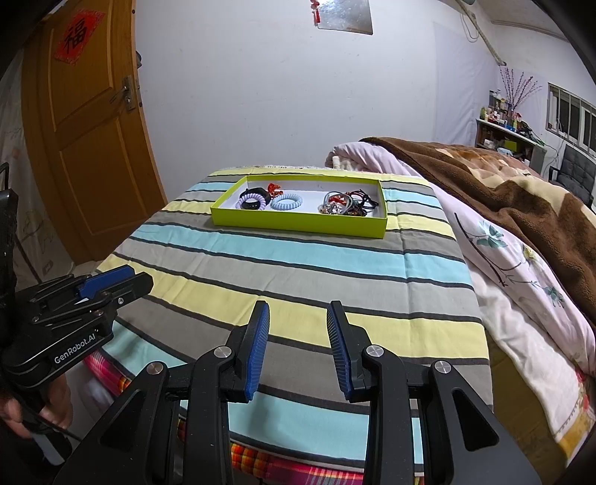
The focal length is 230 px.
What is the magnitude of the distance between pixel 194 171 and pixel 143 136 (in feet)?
1.666

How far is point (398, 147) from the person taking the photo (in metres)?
0.676

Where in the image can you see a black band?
(254,200)

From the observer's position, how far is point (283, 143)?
4.408ft

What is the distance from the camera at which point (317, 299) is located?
0.797ft

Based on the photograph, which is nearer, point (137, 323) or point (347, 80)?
point (137, 323)

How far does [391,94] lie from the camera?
1249mm

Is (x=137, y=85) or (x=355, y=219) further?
(x=137, y=85)

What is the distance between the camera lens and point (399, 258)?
0.920 feet

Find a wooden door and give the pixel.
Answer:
(86,131)

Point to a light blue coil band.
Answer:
(286, 202)

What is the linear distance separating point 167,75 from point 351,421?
1.594 meters

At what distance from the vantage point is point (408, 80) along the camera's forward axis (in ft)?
3.908

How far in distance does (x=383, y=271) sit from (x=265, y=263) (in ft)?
0.491

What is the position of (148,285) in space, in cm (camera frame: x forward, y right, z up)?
(16.2, -12.3, -2.9)

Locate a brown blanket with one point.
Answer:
[522,194]

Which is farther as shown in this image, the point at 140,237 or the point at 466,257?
the point at 466,257

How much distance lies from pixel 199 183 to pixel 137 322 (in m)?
0.437

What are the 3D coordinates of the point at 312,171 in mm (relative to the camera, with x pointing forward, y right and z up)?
(544, 41, 196)

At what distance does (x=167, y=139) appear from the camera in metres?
1.135

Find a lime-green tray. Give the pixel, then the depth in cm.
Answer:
(298, 224), 33.4 cm

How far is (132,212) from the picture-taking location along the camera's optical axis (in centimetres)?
103.6
